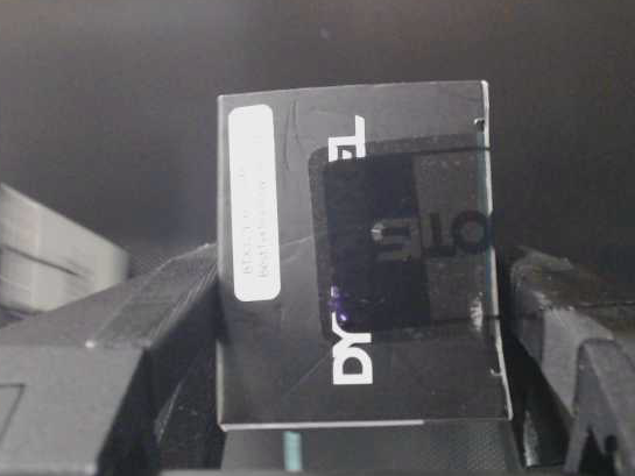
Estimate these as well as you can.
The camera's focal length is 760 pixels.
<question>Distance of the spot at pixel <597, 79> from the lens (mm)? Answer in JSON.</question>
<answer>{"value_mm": 212}</answer>
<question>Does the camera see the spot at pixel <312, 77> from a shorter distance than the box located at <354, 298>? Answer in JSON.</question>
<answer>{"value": false}</answer>
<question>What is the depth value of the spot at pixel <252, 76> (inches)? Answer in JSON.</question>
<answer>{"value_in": 9.0}</answer>
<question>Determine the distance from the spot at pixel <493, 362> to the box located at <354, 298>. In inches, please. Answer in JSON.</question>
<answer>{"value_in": 1.0}</answer>
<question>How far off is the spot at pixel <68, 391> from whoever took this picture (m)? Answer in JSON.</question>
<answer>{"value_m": 0.078}</answer>
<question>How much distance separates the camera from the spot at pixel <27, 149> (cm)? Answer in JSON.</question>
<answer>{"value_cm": 23.4}</answer>
